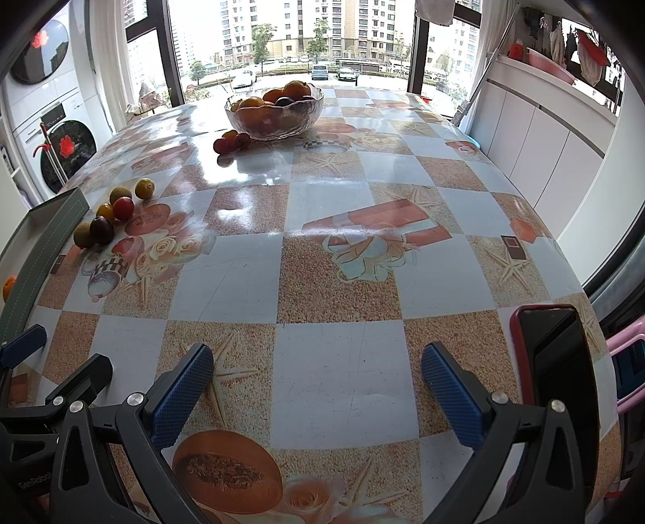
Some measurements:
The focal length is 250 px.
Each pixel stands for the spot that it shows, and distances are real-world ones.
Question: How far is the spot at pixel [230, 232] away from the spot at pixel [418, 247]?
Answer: Roughly 129 millimeters in a straight line.

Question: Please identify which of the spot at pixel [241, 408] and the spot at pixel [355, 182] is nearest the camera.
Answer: Pretty sure it's the spot at pixel [241, 408].

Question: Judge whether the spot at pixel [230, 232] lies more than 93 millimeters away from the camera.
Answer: Yep

